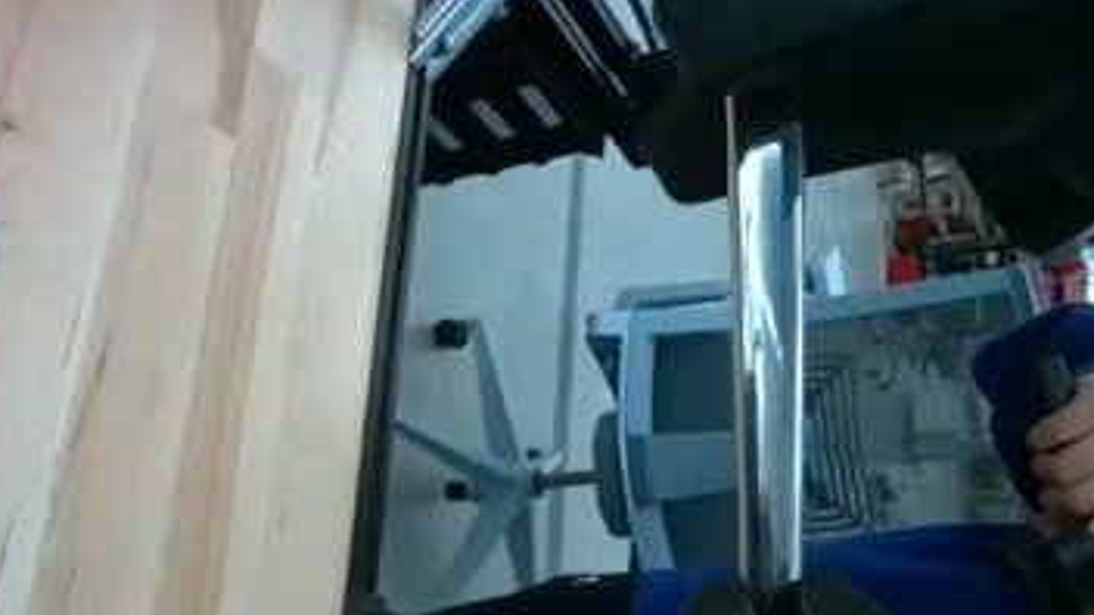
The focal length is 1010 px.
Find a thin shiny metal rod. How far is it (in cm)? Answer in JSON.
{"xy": [766, 141], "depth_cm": 10.8}
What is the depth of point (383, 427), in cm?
46.8
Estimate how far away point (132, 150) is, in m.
0.35
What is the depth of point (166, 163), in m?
0.36
